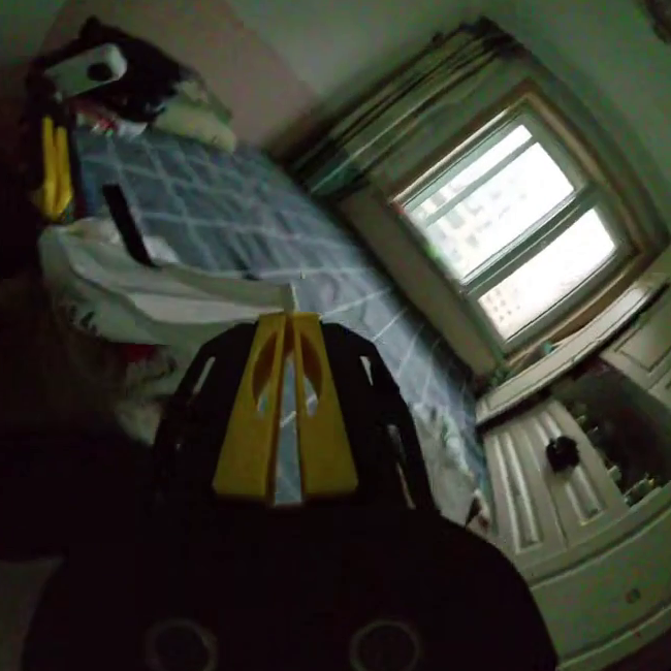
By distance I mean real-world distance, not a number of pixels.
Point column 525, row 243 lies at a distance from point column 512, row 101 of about one hundred nine centimetres.
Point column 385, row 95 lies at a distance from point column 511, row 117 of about ninety-nine centimetres.
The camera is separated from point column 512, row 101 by one hundred fifty-two centimetres.
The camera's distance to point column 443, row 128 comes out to one hundred eighty-three centimetres.
